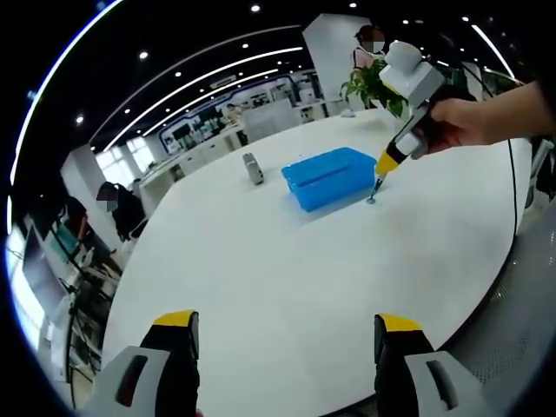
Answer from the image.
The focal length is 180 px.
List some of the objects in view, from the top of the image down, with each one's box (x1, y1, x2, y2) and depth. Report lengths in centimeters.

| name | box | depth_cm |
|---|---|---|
| green potted plant | [341, 58, 406, 118] | 51.3 |
| blue plastic bin | [281, 147, 376, 212] | 32.0 |

